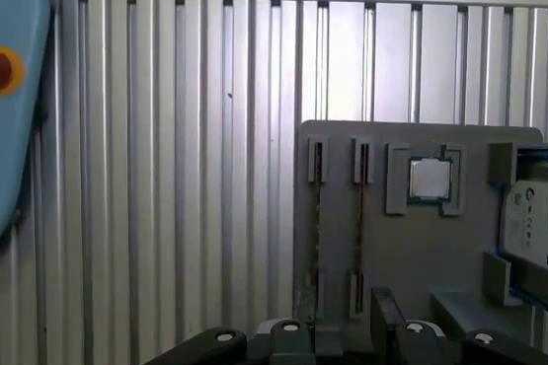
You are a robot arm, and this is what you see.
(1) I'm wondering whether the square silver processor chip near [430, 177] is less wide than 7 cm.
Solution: yes
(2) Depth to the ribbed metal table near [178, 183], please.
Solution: about 32.9 cm
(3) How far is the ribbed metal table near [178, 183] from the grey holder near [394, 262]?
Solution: about 19.4 cm
